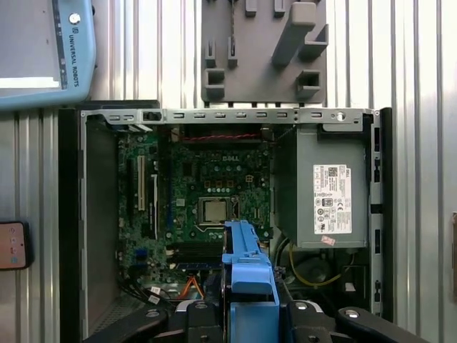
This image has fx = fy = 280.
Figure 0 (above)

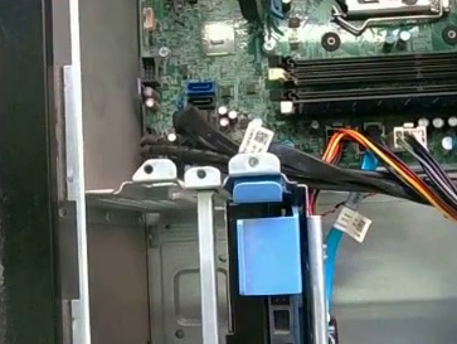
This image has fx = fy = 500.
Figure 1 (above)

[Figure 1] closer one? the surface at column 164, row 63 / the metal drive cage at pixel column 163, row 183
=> the metal drive cage at pixel column 163, row 183
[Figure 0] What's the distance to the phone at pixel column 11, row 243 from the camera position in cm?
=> 45.4cm
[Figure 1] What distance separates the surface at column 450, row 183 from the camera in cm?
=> 24.7cm
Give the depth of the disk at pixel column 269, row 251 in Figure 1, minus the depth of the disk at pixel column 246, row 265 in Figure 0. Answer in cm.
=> 3.2cm
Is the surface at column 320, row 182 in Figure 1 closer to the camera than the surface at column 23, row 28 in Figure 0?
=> yes
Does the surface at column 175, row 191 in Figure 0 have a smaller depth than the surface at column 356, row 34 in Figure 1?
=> no
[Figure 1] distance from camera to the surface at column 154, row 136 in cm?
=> 29.1cm
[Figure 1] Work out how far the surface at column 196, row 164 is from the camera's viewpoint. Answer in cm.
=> 26.9cm
